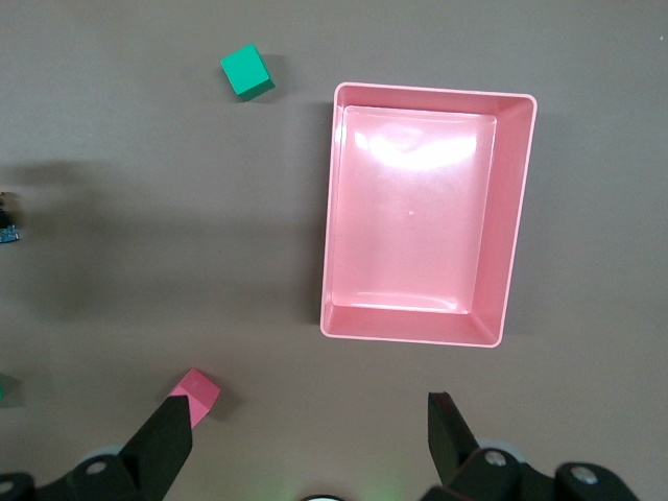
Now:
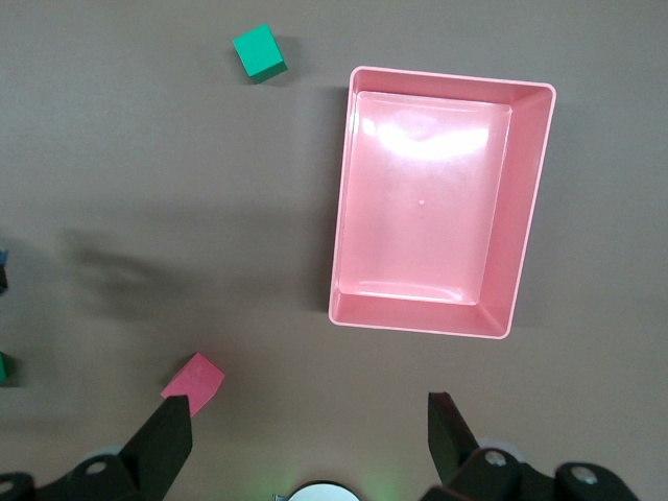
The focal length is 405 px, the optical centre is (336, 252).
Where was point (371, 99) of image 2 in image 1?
[357, 113]
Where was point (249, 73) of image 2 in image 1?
[237, 92]
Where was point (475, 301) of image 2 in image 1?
[467, 309]
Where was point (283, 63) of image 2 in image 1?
[270, 81]
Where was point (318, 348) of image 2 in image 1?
[313, 360]
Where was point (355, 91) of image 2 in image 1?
[341, 106]
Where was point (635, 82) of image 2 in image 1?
[616, 91]
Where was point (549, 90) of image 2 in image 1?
[530, 100]
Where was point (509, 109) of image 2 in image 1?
[494, 119]
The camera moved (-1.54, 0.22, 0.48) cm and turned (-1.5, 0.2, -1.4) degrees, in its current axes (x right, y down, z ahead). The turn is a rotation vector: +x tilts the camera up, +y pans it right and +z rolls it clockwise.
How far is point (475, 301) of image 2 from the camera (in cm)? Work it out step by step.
Same point in image 1: (467, 309)
Lens distortion: small
With the camera's turn undone = (467, 309) rotated by (1.5, -0.2, 1.4) degrees = (464, 301)
Disparity in x = 464 − 475 = -11 px
Pixels from centre = 464 − 336 = 128 px
Depth = (focal length × move right − pixels from centre × move ahead) ÷ disparity = (405 × (-1.54) − 128 × 0.48) ÷ (-11) = (-623.7 − 61.44) ÷ (-11) = -685.14 ÷ (-11) = 62.3 cm
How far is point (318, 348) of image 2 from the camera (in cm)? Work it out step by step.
Same point in image 1: (313, 360)
Lens distortion: small
With the camera's turn undone = (313, 360) rotated by (1.5, -0.2, 1.4) degrees = (309, 348)
Disparity in x = 309 − 318 = -9 px, too small to triangulate
Depth ≈ 65.1 cm
